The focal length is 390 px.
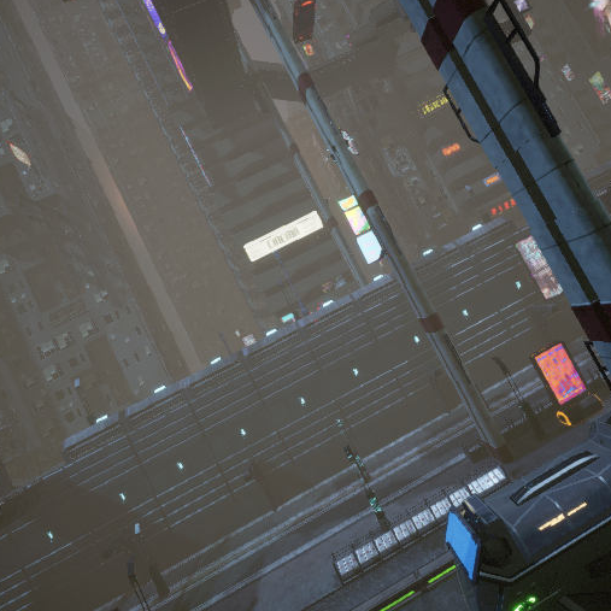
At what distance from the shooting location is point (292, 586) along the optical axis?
23840mm

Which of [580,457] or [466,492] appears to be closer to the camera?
[580,457]

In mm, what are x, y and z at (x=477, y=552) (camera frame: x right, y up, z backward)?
(5468, -7734, -12283)

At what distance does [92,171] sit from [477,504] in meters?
67.4

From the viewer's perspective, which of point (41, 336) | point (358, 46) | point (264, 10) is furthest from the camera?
point (41, 336)

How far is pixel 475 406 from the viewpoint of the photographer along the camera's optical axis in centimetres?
2373

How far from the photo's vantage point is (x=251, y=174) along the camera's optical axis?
167ft

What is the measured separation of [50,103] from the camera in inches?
2327

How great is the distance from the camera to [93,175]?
60.9 m

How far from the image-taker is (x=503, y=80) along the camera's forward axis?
886cm

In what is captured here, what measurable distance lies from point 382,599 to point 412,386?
19.2 m

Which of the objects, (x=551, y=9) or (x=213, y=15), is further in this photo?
(x=551, y=9)

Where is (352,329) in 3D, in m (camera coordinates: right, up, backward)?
(4.60, -2.19, -36.69)

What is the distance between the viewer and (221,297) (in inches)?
2943

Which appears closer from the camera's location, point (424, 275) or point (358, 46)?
point (424, 275)

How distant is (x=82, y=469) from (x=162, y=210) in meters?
53.3

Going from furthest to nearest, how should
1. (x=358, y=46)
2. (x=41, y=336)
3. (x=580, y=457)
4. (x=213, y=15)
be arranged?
(x=41, y=336) > (x=358, y=46) > (x=213, y=15) > (x=580, y=457)

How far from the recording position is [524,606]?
39.5 feet

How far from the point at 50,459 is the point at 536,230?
59.9m

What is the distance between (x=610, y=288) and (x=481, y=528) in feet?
29.3

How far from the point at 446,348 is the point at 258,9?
88.1 ft

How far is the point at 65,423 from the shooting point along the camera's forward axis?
50677 mm

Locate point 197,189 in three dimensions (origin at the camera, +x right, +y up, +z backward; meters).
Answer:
(-15.58, 16.99, -56.34)
